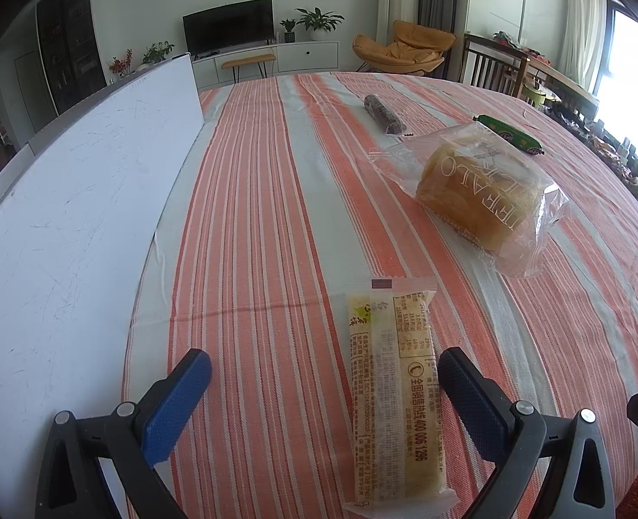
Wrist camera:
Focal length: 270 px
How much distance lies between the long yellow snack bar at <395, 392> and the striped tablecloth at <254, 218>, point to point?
0.129 m.
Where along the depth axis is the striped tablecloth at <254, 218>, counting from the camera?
0.167 m.
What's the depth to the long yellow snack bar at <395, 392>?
0.090 m.
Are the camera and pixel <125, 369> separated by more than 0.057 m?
Yes.
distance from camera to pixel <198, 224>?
0.167 m.
